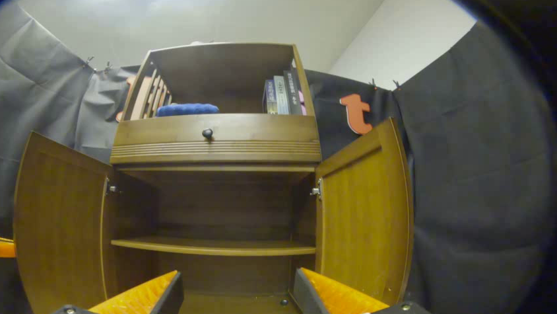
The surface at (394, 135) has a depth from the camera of 265 mm.
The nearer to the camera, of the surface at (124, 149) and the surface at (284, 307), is the surface at (124, 149).
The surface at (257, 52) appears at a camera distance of 794 mm.
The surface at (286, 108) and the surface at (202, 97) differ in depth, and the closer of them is the surface at (286, 108).
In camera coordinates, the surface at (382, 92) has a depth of 1310 mm.
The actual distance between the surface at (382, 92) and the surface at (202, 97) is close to 1174 mm.
